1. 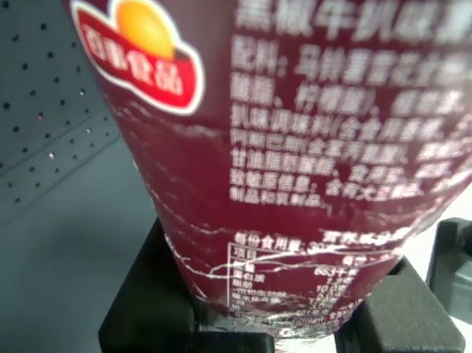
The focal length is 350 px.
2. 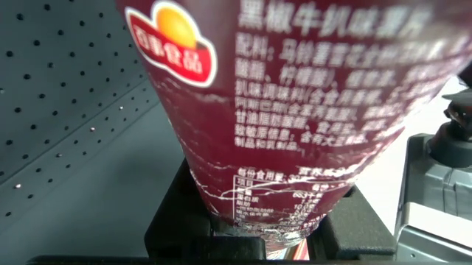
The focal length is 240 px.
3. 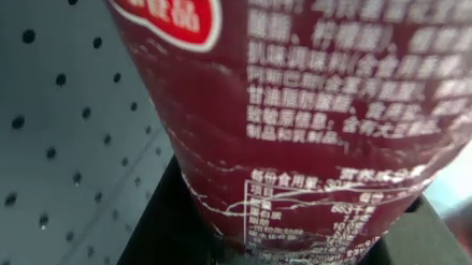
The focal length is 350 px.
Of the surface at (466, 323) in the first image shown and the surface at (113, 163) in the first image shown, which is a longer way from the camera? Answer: The farther one is the surface at (466, 323) in the first image shown.
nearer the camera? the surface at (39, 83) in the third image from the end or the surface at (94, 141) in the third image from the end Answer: The surface at (39, 83) in the third image from the end is closer.
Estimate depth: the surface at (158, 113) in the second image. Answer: Roughly 0.417 metres.
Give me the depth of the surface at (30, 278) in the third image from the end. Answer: It's roughly 0.343 metres from the lens.
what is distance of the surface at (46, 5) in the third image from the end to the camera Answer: 0.268 metres, roughly.
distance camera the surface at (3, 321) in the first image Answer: Close to 0.326 metres.
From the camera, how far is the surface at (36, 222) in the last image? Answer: Somewhere near 0.169 metres.
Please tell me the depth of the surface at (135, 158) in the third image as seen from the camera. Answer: Depth: 0.226 metres.
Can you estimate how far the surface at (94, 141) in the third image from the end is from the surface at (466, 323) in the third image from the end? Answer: About 0.571 metres.
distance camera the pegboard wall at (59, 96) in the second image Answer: 0.267 metres or so.
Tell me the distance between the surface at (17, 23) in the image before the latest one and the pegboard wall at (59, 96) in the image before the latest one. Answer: Around 0.079 metres, point to point.
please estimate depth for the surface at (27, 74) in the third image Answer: 0.139 metres, roughly.
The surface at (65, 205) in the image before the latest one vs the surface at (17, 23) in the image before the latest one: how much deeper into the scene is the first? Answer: 0.109 metres.
